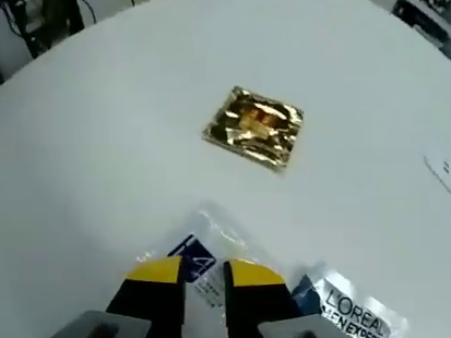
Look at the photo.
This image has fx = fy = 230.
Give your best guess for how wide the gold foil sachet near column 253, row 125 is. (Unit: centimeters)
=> about 6.4 cm
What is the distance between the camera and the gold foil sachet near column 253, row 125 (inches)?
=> about 6.8 in
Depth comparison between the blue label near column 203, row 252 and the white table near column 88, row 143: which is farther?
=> the white table
